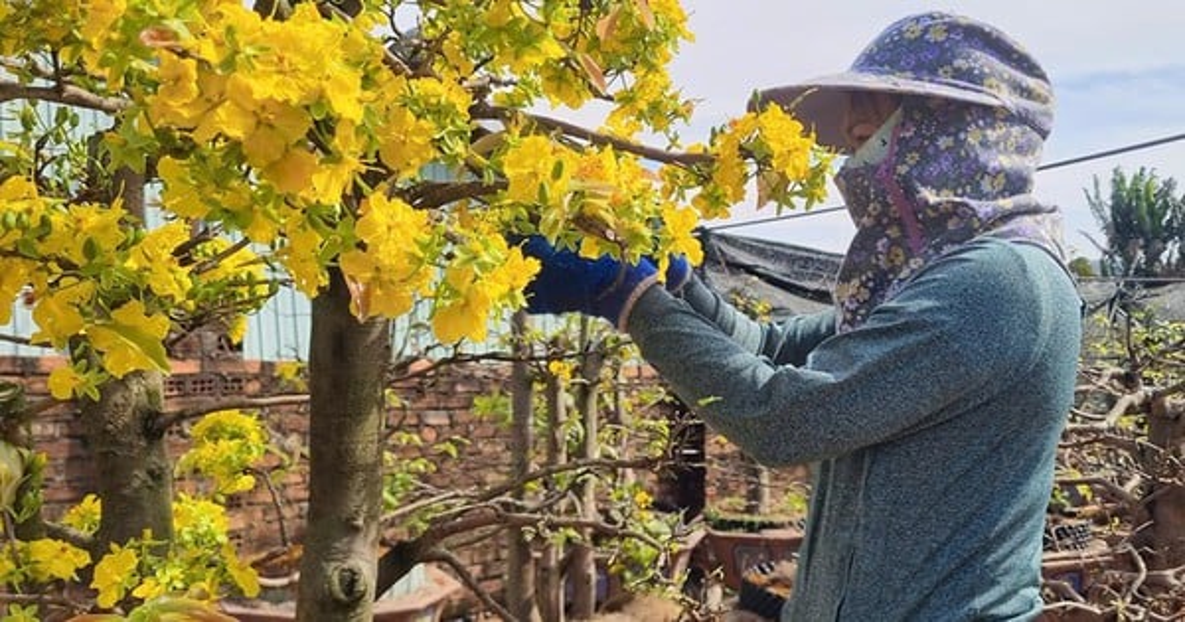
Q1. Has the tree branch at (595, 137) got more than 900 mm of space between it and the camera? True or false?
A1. True

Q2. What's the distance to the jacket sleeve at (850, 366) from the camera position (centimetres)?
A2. 175.9 cm

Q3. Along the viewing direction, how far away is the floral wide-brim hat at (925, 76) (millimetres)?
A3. 1884 mm

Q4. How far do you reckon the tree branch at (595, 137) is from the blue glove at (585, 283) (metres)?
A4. 0.151 m

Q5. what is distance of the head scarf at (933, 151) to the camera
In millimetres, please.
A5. 1874 mm

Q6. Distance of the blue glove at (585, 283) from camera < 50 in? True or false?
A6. False

